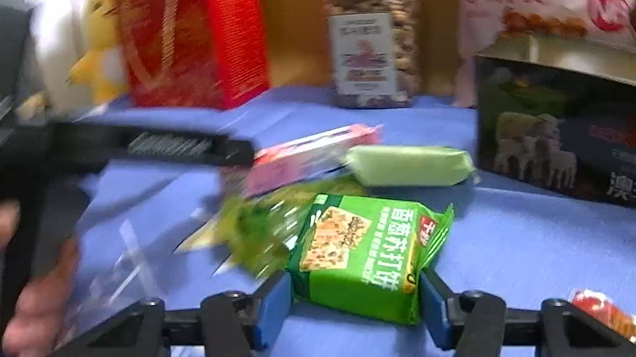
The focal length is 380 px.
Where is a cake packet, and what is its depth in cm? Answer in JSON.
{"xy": [360, 255], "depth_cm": 13.6}
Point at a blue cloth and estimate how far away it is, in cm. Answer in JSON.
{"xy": [523, 243], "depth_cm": 17.9}
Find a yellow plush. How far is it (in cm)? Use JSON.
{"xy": [101, 68], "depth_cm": 48.2}
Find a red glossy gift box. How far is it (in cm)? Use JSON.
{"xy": [191, 22], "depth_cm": 38.5}
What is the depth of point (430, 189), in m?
0.23
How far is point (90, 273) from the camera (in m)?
0.19
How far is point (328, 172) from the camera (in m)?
0.27
